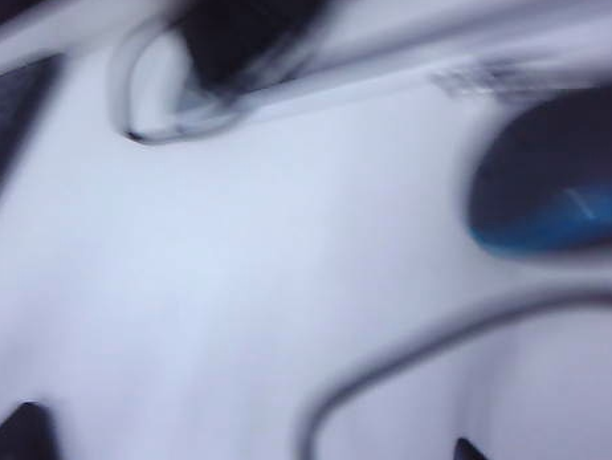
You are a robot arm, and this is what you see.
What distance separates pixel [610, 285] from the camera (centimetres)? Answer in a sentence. Seen from the camera, pixel [610, 285] lies at a depth of 18.6 cm.
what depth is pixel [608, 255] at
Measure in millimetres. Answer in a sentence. From the lens, pixel [608, 255] is about 191 mm away.
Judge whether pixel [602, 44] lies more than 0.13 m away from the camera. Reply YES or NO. YES
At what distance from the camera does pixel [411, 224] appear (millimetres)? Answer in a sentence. The distance between the lens and pixel [411, 224] is 238 mm.
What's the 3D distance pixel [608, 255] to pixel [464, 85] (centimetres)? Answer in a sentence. From pixel [608, 255] to pixel [464, 85] it is 10.0 cm.
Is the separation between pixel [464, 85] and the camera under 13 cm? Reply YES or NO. NO
